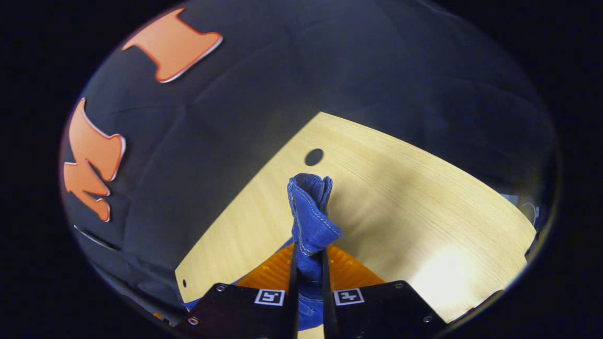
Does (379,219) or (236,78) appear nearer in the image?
(379,219)

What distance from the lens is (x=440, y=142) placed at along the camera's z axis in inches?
20.73

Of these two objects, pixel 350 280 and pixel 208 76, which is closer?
pixel 350 280

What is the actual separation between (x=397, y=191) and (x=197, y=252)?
71.8 cm

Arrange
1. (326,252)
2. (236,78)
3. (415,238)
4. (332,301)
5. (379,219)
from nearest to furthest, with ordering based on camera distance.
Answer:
(332,301)
(326,252)
(415,238)
(379,219)
(236,78)

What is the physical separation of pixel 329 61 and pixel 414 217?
486mm

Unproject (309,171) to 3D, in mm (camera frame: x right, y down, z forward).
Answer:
(19, 5, 397)

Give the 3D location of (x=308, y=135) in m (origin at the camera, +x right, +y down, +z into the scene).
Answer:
(0.021, -0.114, 0.490)

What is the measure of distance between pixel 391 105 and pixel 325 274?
609 mm

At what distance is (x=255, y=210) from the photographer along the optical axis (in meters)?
0.43

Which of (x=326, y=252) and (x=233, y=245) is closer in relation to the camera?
(x=326, y=252)

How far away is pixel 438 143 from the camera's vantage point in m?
0.53

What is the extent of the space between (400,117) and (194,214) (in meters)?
0.81

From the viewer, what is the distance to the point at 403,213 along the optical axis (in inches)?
8.53

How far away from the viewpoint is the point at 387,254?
19.4 cm

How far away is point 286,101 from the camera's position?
42.4 centimetres

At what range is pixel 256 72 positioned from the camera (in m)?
0.32

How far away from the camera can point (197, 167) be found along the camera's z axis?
0.38m

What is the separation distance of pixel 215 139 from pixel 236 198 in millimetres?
244

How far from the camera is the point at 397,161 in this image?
275 mm

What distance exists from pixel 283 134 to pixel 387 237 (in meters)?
0.41

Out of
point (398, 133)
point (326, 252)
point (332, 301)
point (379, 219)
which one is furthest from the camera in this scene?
point (398, 133)

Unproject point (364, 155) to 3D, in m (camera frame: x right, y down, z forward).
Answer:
(0.130, -0.033, 0.330)
